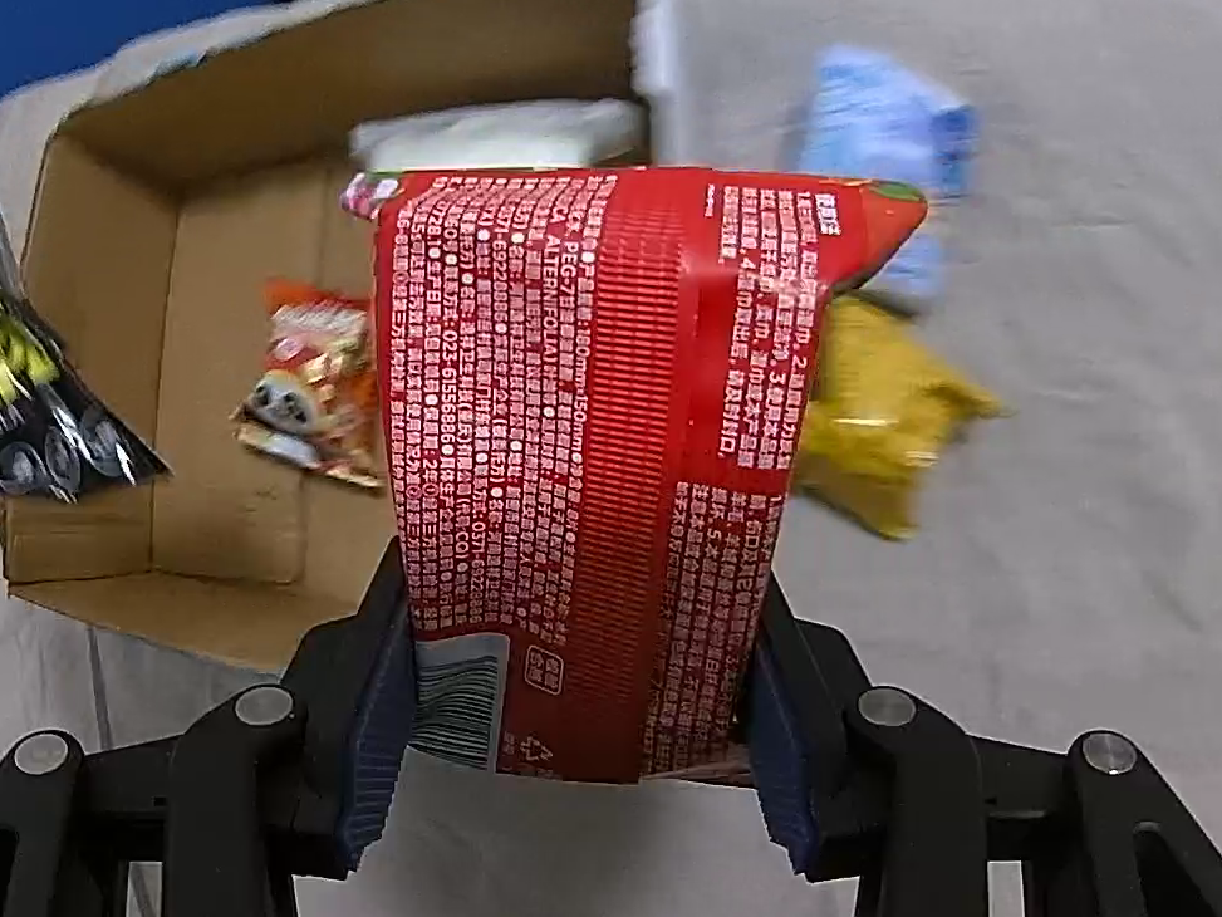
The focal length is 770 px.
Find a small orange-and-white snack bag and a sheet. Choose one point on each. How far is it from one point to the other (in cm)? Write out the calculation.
Small orange-and-white snack bag: pixel (315, 385), depth ≈ 33.0 cm
Sheet: pixel (1206, 385), depth ≈ 24.8 cm
Gap across the image ≈ 38.5 cm
Depth gap = 33.0 - 24.8 = 8.2 cm
Distance = √(gap across the image² + depth gap²) = √(38.5² + 8.2²) = 39.4 cm
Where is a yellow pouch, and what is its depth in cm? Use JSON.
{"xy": [893, 435], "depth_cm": 25.3}
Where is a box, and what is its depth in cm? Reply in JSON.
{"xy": [101, 309], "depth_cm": 38.2}
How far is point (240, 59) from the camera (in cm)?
30.4
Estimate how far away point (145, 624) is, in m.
0.280
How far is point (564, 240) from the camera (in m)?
0.083
